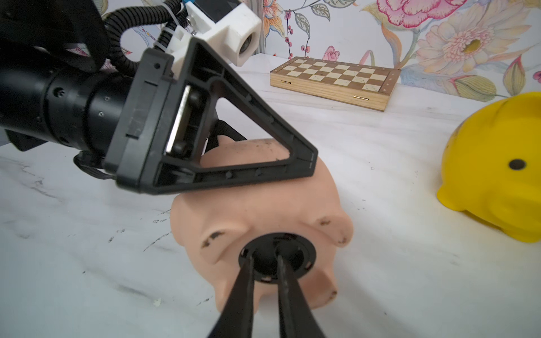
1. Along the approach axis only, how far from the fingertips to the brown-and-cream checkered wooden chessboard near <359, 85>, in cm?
30.9
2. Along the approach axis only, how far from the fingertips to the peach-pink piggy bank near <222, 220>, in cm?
0.5
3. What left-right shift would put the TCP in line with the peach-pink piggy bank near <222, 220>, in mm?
left 20
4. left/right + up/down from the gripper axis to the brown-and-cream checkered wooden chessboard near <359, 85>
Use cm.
right 17.3, then up 5.1
